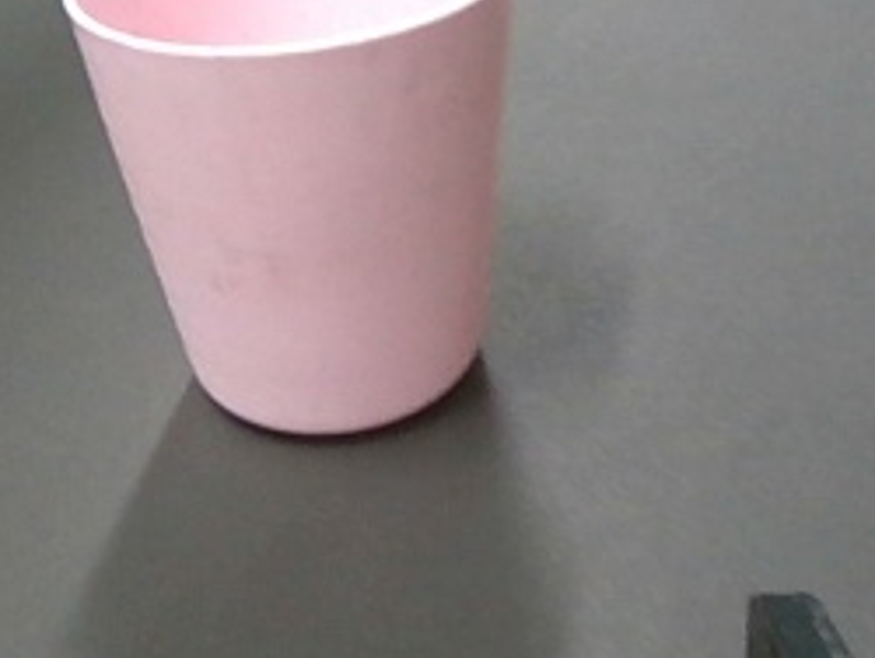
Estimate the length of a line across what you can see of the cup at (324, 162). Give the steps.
True size ≈ 6.5 cm
Edge pixels: (117, 162), (498, 162)
Apparent size = 498 − 117 = 381 px
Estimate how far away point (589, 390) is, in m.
0.256
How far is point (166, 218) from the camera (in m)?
0.229
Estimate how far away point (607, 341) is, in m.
0.269
